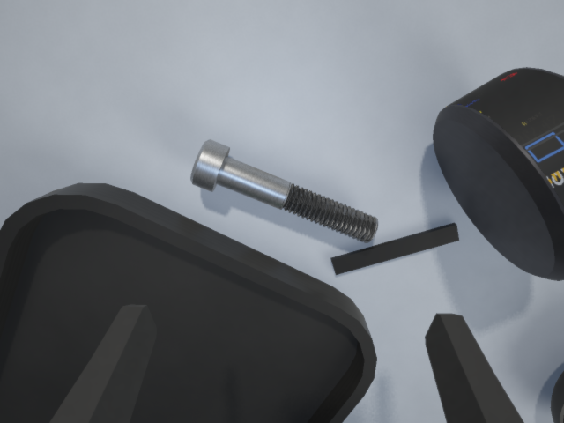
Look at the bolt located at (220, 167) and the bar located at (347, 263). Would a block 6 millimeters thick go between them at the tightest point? yes
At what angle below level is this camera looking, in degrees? 70
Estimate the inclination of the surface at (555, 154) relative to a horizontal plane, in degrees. 31
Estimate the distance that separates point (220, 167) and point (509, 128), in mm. 118
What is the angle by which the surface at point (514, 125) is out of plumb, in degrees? 39
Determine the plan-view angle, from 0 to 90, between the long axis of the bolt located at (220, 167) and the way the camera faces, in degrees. 66
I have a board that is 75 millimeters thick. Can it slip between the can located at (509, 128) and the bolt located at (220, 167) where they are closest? no
